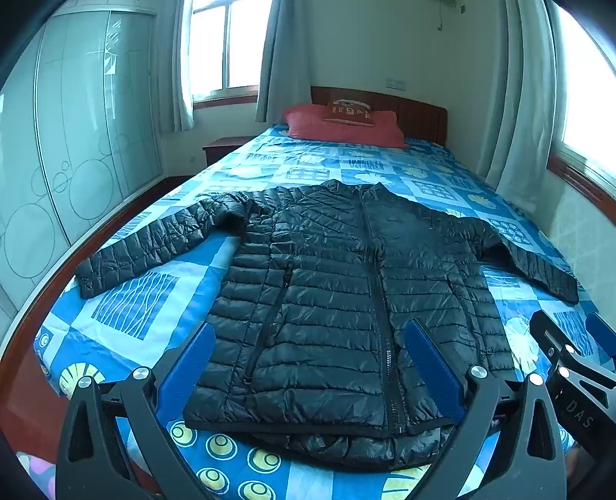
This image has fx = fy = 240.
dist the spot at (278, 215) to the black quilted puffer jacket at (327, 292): 24.7 centimetres
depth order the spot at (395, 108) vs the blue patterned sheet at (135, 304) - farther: the spot at (395, 108)
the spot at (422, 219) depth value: 57.3 centimetres
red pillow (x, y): (339, 127)
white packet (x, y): not in frame
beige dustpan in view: no
